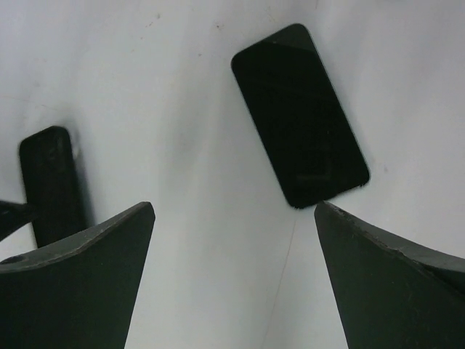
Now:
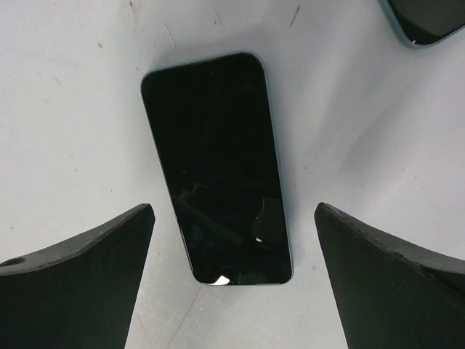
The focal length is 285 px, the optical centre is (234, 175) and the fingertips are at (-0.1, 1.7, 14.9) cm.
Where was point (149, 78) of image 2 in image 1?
[235, 56]
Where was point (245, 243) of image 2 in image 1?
[327, 160]
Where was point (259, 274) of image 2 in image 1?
[342, 181]
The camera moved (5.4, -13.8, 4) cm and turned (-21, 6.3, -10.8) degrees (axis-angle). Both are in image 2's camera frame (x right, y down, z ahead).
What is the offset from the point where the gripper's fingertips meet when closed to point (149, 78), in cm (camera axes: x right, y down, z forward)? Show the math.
Same point in image 1: (235, 56)
Lens distortion: small
Without the rotation = (235, 56) rotated by (21, -6.3, 10.8) degrees = (240, -97)
Shift in y = -97 - 78 = -175 px
Pixels from centre = -97 - 175 = -272 px
Depth = (focal length * move down - pixels from centre * move ahead) / shift = (285 * (-13.8) - (-272) * 4) / (-175) = (-3933 - (-1088)) / (-175) = -2845 / (-175) = 16.3 cm
Right of the camera = (x - centre x) * depth / focal length = (149 - 234) * 16.3 / 285 = -4.9 cm
Down from the camera = (y - centre y) * depth / focal length = (78 - 175) * 16.3 / 285 = -5.5 cm
From the fingertips = (right, down, depth) - fingertips = (-4.9, -5.5, 16.3) - (-0.1, 1.7, 14.9) = (-4.8, -7.2, 1.4) cm
If I closed now, would that point be between the fingertips? no
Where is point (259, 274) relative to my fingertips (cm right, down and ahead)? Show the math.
Same point in image 1: (342, 181)
Lens distortion: small
Without the rotation = (342, 181) rotated by (21, -6.3, 10.8) degrees = (319, 93)
Shift in y = 93 - 274 = -181 px
Pixels from centre = 93 - 175 = -82 px
Depth = (focal length * move down - pixels from centre * move ahead) / shift = (285 * (-13.8) - (-82) * 4) / (-181) = (-3933 - (-328)) / (-181) = -3605 / (-181) = 19.9 cm
Right of the camera = (x - centre x) * depth / focal length = (259 - 234) * 19.9 / 285 = 1.7 cm
Down from the camera = (y - centre y) * depth / focal length = (274 - 175) * 19.9 / 285 = 6.9 cm
From the fingertips = (right, down, depth) - fingertips = (1.7, 6.9, 19.9) - (-0.1, 1.7, 14.9) = (1.8, 5.2, 5.0) cm
If I closed now, would that point be between the fingertips? no
